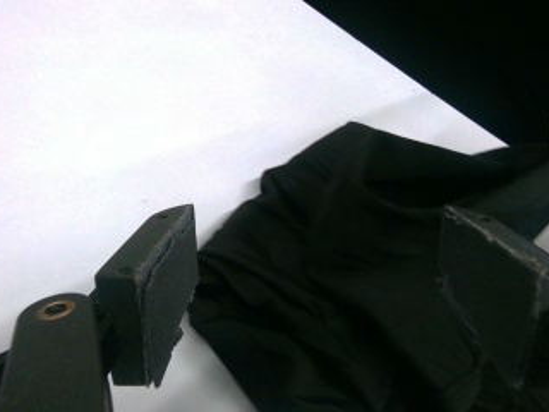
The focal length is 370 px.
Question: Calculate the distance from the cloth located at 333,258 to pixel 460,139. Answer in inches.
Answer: 10.0 in

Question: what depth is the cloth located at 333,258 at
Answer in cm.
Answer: 19.9 cm

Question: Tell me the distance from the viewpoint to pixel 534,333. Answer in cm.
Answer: 6.5 cm

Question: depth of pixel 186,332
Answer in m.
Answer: 0.147 m

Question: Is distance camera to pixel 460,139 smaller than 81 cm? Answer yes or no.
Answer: Yes

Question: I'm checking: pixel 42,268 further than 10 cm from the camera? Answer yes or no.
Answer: Yes

